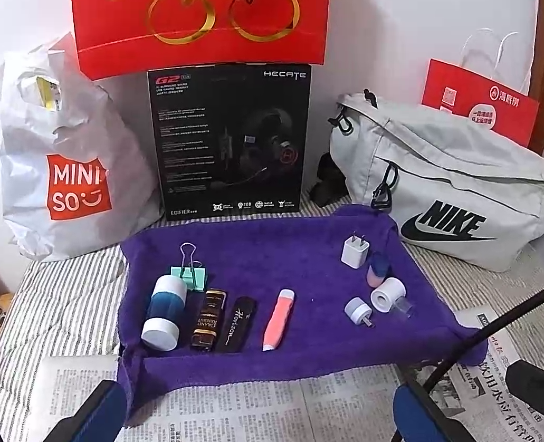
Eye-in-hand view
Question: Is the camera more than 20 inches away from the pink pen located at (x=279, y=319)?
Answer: no

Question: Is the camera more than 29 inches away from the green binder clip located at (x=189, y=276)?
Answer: no

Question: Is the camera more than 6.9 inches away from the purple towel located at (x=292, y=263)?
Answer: yes

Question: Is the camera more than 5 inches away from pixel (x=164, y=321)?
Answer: yes

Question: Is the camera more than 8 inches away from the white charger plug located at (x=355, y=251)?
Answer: yes

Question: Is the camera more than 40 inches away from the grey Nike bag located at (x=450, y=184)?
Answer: no

